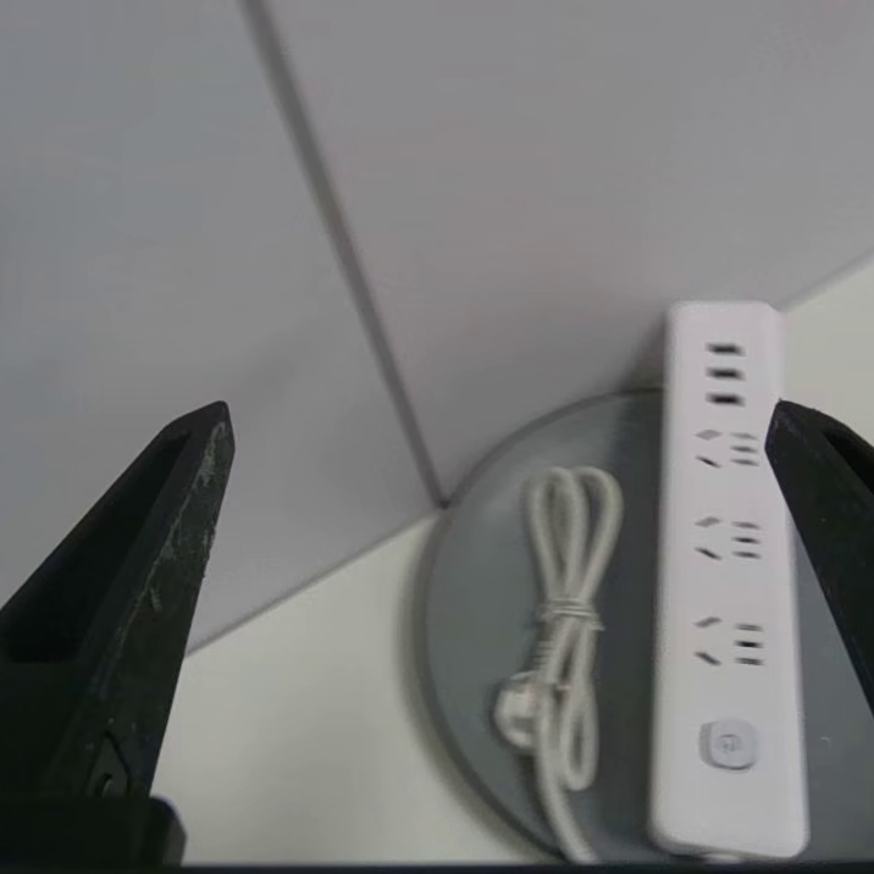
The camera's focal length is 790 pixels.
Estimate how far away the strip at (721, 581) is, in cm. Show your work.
True size ≈ 5.0 cm
Opposite edges: (658, 581), (795, 581)
Size in pixels = 795 − 658 = 137 px
Distance from the camera = focal length × true size / size in pixels = 790 × 5.0 / 137 = 28.8 cm
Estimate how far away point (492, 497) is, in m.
0.38
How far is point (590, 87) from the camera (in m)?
0.27
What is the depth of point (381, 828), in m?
0.33
